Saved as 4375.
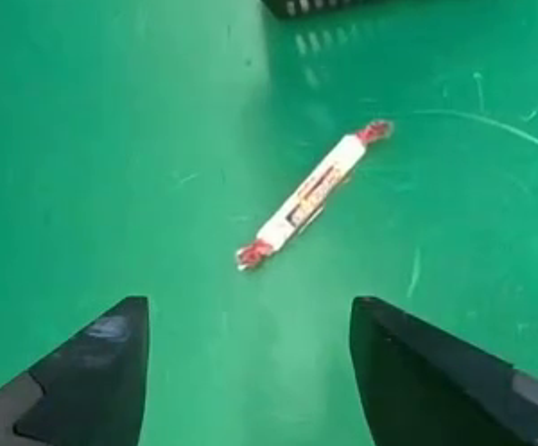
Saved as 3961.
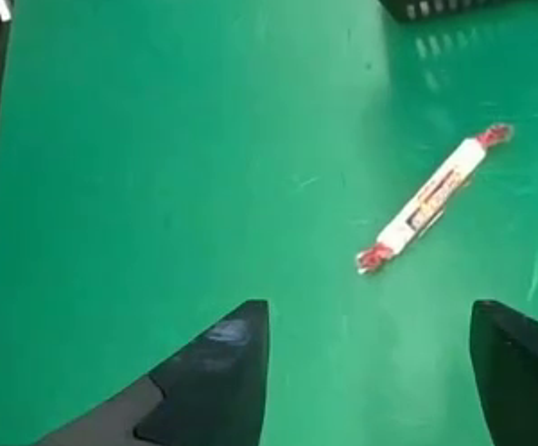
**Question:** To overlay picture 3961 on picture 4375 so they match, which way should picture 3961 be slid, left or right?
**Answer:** left

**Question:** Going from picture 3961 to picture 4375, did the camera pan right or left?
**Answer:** right

